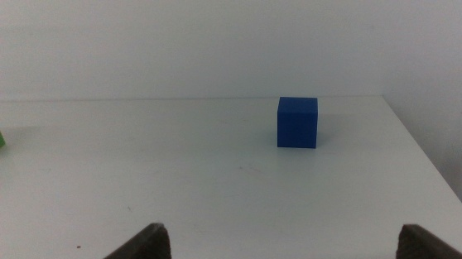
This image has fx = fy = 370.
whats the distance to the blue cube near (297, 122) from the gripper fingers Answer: 0.357 metres
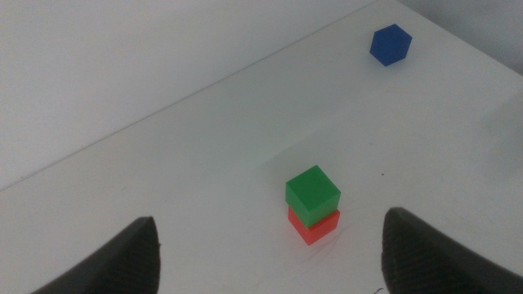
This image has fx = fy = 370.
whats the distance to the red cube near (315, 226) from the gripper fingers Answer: 0.373 metres
